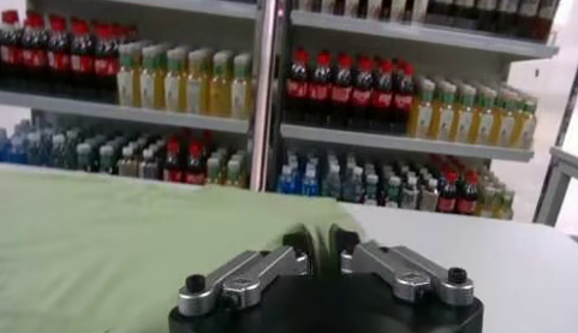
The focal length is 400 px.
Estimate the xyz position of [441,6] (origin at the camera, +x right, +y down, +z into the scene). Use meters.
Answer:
(0.491, -0.514, 1.251)

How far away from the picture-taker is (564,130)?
3.871ft

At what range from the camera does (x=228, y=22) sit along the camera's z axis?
1.549 metres

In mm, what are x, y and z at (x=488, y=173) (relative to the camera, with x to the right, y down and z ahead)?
(783, 28, 1494)

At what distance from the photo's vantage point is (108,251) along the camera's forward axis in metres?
0.385

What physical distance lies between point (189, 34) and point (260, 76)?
521 millimetres

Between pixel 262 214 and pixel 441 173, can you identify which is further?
pixel 441 173

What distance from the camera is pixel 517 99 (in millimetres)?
1275

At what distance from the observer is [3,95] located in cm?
132.6

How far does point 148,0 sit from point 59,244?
108.2cm

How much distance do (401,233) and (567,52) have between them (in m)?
1.146

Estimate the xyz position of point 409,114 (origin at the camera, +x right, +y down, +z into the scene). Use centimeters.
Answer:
(41.0, -17.5, 133.0)

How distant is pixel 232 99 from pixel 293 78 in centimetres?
21.0

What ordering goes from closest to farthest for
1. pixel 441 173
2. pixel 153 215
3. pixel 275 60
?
pixel 153 215 → pixel 275 60 → pixel 441 173

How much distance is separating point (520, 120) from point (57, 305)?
139.4 cm

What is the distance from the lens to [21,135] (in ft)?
4.735

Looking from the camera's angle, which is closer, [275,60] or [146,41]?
[275,60]

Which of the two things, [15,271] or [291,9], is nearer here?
[15,271]

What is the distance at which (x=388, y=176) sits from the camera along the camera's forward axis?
4.579ft

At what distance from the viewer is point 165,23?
1.565 m

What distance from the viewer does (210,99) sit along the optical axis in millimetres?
1340

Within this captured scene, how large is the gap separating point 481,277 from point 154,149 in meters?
1.256

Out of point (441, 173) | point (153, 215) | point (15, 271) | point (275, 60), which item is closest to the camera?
point (15, 271)
